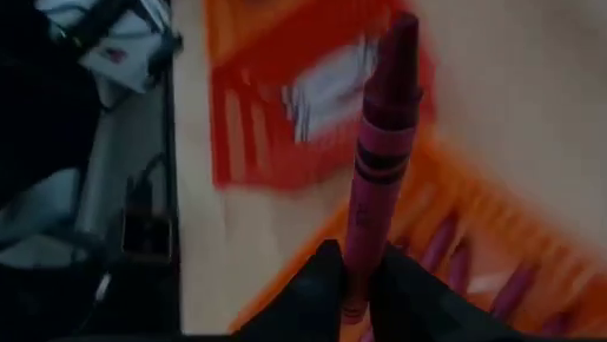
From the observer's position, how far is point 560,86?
198 millimetres

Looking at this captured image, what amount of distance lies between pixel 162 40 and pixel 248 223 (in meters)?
0.312

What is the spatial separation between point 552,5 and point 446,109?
0.267 ft

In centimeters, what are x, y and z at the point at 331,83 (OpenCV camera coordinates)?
(2.1, -6.5, 28.6)

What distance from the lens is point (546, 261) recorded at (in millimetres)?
164

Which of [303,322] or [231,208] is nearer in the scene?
[303,322]

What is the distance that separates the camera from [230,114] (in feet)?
0.955

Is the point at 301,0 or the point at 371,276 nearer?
the point at 371,276

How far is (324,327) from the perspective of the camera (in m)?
0.060

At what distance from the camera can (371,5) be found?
27.1 centimetres

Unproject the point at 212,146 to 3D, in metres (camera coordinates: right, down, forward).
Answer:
(-0.061, -0.016, 0.264)

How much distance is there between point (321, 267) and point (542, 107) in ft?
0.588

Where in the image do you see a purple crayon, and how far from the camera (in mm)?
[381,149], 63 mm

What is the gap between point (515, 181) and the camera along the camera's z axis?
0.195m

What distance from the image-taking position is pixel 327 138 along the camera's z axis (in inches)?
8.80

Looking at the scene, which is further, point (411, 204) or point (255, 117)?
point (255, 117)

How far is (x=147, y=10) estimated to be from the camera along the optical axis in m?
0.522

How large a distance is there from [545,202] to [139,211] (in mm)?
294
